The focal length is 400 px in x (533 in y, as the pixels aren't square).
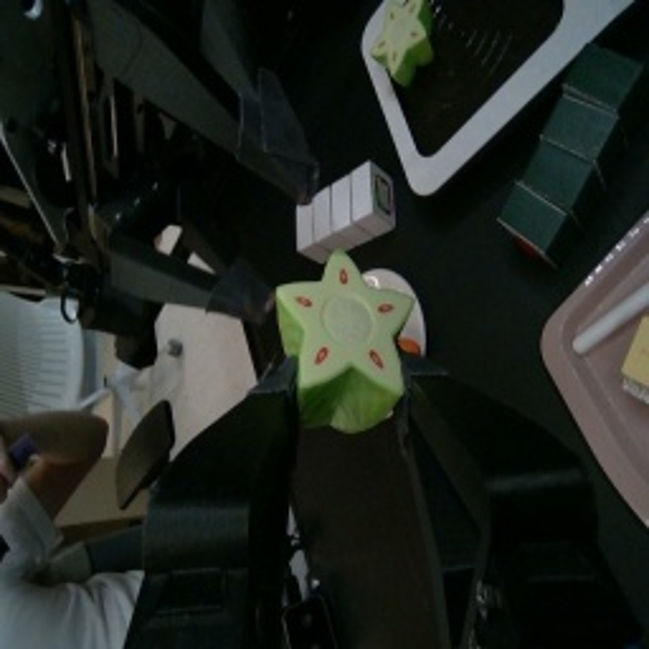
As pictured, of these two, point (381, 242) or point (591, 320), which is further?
point (381, 242)

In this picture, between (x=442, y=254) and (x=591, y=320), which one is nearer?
(x=591, y=320)

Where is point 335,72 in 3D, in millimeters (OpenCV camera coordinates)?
(14, -224, 467)

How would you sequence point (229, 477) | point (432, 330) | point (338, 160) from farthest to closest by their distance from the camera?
point (338, 160), point (432, 330), point (229, 477)

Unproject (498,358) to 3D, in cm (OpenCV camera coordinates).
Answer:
(13.1, 1.9, 29.9)

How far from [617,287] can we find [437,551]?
0.22m

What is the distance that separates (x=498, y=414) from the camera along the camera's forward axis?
0.09 m

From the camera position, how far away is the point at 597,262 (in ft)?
0.86

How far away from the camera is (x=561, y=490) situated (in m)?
0.07

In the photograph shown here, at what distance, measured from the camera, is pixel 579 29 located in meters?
0.26

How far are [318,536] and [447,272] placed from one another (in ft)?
0.78

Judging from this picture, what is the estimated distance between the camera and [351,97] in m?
0.44

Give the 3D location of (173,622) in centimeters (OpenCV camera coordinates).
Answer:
(-2.5, 3.7, 6.5)

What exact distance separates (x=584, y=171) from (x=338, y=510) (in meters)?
0.30

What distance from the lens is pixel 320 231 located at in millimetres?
407

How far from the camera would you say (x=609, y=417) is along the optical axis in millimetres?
244

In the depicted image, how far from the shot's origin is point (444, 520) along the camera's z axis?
0.354ft

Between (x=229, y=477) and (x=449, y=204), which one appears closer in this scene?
(x=229, y=477)

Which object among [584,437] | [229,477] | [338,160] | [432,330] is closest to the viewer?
[229,477]

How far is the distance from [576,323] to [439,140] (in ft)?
0.49

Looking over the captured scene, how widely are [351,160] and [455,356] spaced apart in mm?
202

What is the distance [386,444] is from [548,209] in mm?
200

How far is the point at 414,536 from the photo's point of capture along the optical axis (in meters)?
0.34
